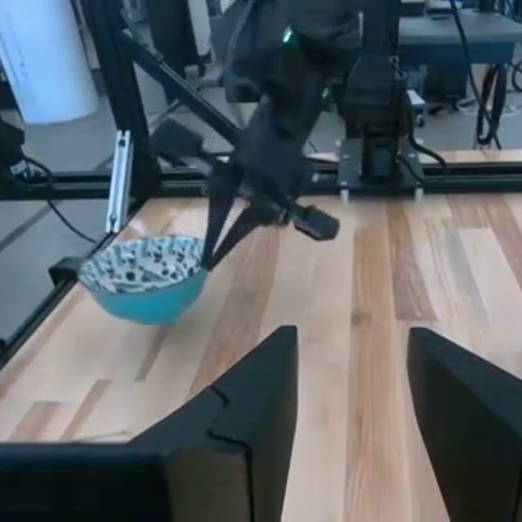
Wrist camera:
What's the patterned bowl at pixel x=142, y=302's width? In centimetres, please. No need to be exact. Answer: 12
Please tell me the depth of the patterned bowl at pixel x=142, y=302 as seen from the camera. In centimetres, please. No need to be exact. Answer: 42
